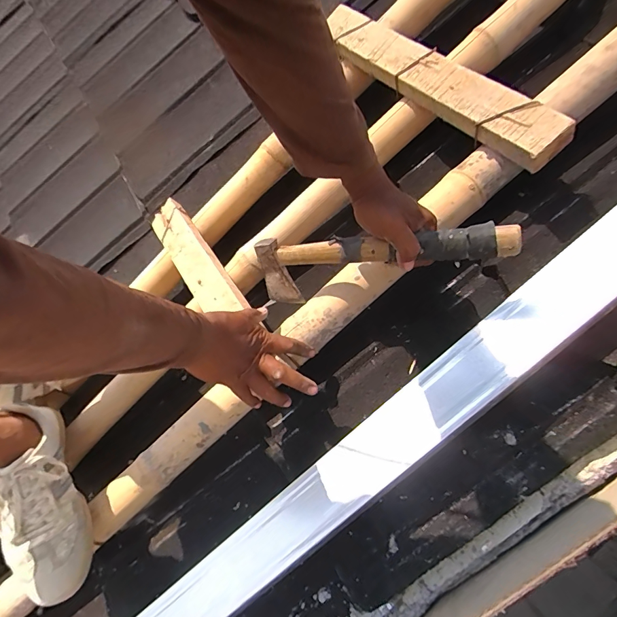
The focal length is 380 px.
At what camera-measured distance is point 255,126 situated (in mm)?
777

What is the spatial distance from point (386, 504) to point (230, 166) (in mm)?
666

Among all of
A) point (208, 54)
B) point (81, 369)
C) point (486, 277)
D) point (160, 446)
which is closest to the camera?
point (81, 369)

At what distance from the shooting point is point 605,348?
42.2 cm

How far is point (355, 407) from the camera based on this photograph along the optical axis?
53.2 cm

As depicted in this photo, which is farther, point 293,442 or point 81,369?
point 293,442

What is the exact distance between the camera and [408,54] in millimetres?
538

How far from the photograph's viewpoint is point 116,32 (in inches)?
45.67

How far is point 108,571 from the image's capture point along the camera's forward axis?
0.612 metres

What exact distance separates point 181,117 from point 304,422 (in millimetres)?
766

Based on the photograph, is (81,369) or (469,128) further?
(469,128)

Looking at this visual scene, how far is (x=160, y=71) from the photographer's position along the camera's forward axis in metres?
1.007

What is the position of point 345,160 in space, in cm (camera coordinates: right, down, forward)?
(4.0, -15.9, 41.1)

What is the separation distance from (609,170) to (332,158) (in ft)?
1.199

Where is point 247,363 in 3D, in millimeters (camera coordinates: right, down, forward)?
(-75, 67, 470)

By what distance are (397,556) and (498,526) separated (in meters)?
0.125

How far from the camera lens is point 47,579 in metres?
0.497

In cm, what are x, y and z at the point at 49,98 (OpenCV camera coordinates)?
(-83.2, -67.3, 122.8)

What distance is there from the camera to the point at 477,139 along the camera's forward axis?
493 mm

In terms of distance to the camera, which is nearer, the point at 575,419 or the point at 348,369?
the point at 575,419

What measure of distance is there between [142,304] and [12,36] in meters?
1.813

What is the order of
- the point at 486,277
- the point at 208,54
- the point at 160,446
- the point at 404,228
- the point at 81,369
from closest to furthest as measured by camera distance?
the point at 81,369
the point at 404,228
the point at 486,277
the point at 160,446
the point at 208,54

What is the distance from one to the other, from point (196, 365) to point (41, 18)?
5.664 feet
